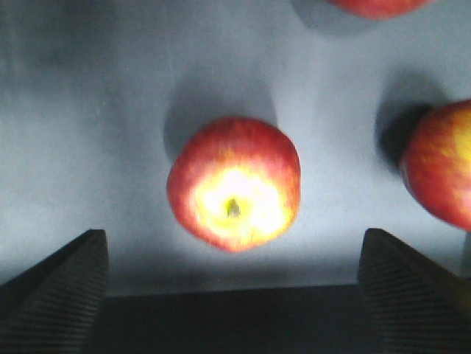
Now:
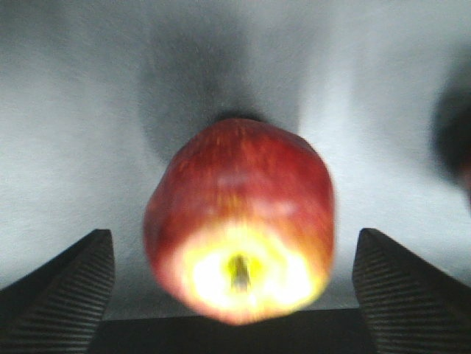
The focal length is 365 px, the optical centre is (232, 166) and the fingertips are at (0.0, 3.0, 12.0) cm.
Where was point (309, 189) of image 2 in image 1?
[278, 150]
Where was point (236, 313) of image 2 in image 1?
[232, 239]
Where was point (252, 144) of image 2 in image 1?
[241, 123]
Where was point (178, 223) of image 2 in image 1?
[193, 171]
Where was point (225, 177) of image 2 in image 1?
[224, 140]
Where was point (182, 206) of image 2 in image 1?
[196, 160]
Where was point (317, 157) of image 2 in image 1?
[284, 135]
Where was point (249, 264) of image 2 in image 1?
[240, 205]
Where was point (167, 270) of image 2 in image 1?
[185, 205]
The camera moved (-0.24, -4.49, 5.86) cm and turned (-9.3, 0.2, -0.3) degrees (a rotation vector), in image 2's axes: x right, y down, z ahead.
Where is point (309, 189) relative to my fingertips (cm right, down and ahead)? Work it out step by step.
Same point in image 1: (278, 150)
Lens distortion: small
Corrected for the turn = (278, 150) rotated by (9.3, -0.2, 0.3) degrees = (278, 90)
Shift in y = 90 - 189 = -99 px
Pixels from centre = 90 - 166 = -76 px
Depth = (focal length * move down - pixels from centre * move ahead) / shift = (365 * (-4.49) - (-76) * 5.86) / (-99) = (-1638.85 - (-445.36)) / (-99) = -1193.49 / (-99) = 12.1 cm
Right of the camera = (x - centre x) * depth / focal length = (309 - 232) * 12.1 / 365 = 2.6 cm
Down from the camera = (y - centre y) * depth / focal length = (189 - 166) * 12.1 / 365 = 0.8 cm
Offset = (right, down, depth) - fingertips = (2.6, 0.8, 12.1) - (0.0, 3.0, 12.0) = (2.6, -2.2, 0.1) cm
Between the fingers? no
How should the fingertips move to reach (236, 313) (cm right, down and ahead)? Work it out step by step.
Same point in image 1: (232, 239)
Lens distortion: small
Corrected for the turn = (232, 239) rotated by (9.3, -0.2, 0.3) degrees = (231, 179)
Shift in y = 179 - 313 = -134 px
Pixels from centre = 179 - 166 = 13 px
Depth = (focal length * move down - pixels from centre * move ahead) / shift = (365 * (-4.49) - 13 * 5.86) / (-134) = (-1638.85 - 76.18) / (-134) = -1715.03 / (-134) = 12.8 cm
Right of the camera = (x - centre x) * depth / focal length = (236 - 232) * 12.8 / 365 = 0.1 cm
Down from the camera = (y - centre y) * depth / focal length = (313 - 166) * 12.8 / 365 = 5.2 cm
Offset = (right, down, depth) - fingertips = (0.1, 5.2, 12.8) - (0.0, 3.0, 12.0) = (0.1, 2.2, 0.8) cm
Between the fingers? no
